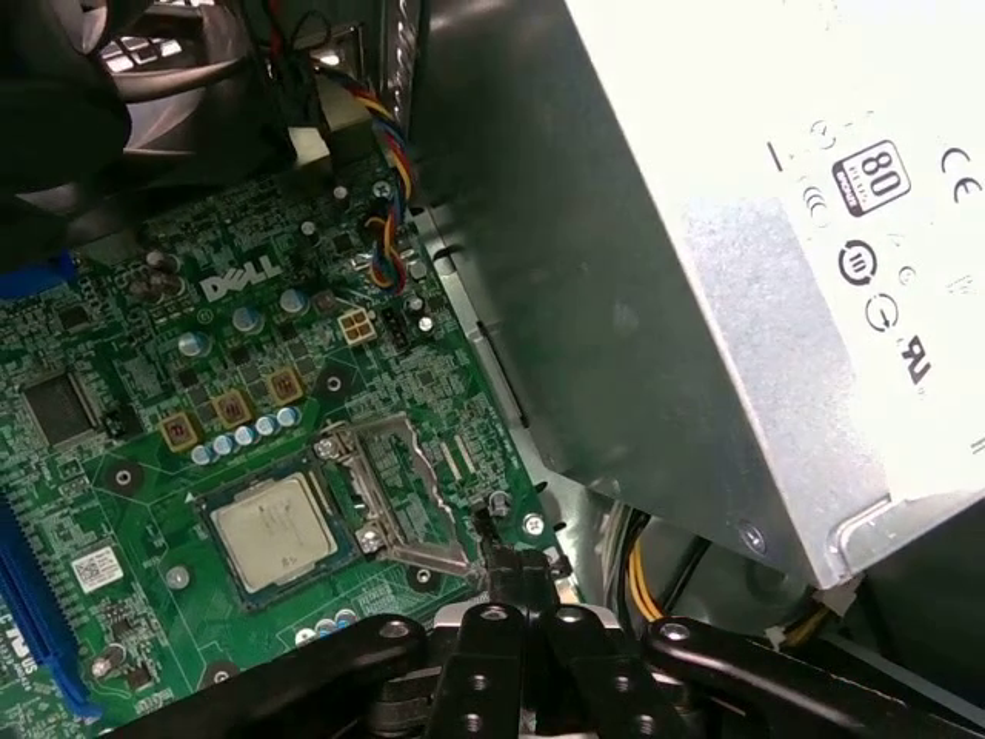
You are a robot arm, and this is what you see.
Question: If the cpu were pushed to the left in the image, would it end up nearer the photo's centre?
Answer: no

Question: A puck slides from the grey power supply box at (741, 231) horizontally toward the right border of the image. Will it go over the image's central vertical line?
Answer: no

